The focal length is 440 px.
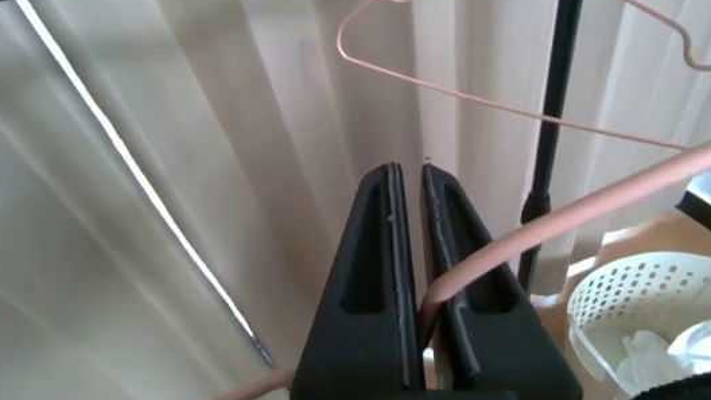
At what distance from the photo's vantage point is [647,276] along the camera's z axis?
3.344ft

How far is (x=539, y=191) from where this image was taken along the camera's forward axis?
1.622 feet

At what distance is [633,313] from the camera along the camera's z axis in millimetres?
1109

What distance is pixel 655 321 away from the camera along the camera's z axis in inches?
42.97

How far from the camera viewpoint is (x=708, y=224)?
114.8cm
